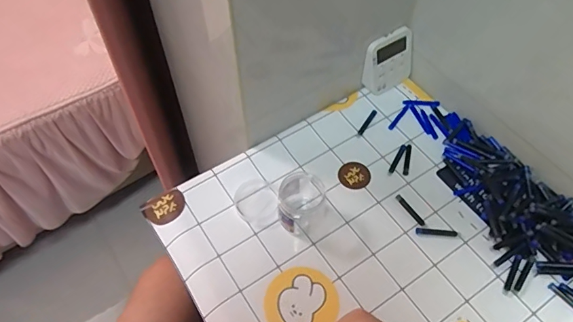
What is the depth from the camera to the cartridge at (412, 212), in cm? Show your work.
Edges: (396, 195), (424, 225)
True size across the view ≈ 4.9 cm
Size in pixels = sqrt((424 - 396)^2 + (225 - 195)^2) = 41 px
Focal length ≈ 450 px
Depth = focal length * true size / size in pixels = 450 * 4.9 / 41 = 53.8 cm
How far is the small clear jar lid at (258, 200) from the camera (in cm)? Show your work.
Edges: (255, 178), (255, 226)
True size across the view ≈ 5.8 cm
Size in pixels = 226 - 178 = 48 px
Depth = focal length * true size / size in pixels = 450 * 5.8 / 48 = 54.4 cm
